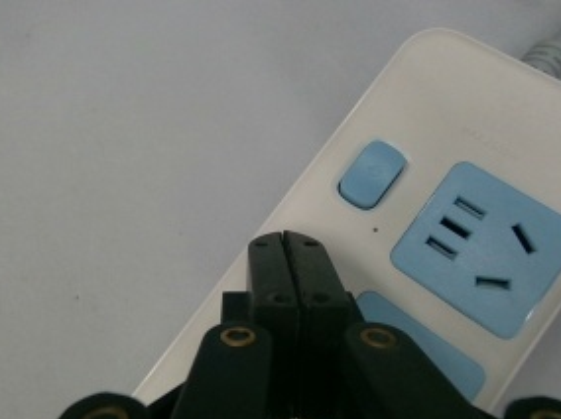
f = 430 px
Query: Someone told to hand over the left one of the power strip located at <463, 193> and the small blue switch located at <373, 172>, as seen in this photo, gives the power strip located at <463, 193>. Was that wrong?
Result: Yes
Query: To push the power strip located at <463, 193> toward the small blue switch located at <373, 172>, which side of the power strip located at <463, 193> does my hand go on, left or right, from the camera's view?
Result: Right
